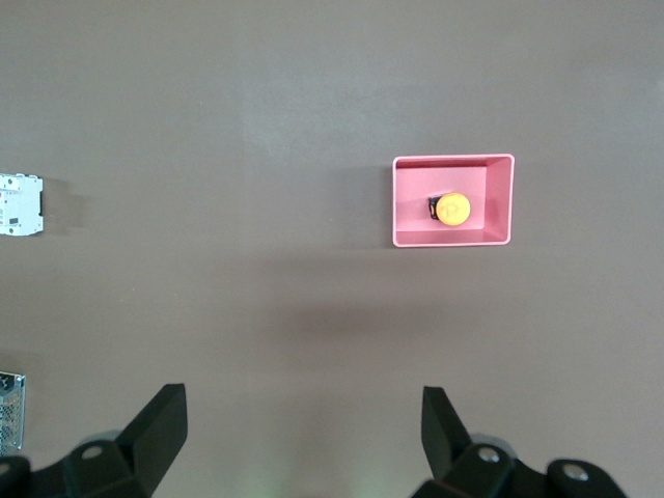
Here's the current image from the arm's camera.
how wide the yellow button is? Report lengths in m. 0.038 m.
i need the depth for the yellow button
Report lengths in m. 0.469 m.
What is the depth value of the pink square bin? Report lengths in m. 0.541 m.
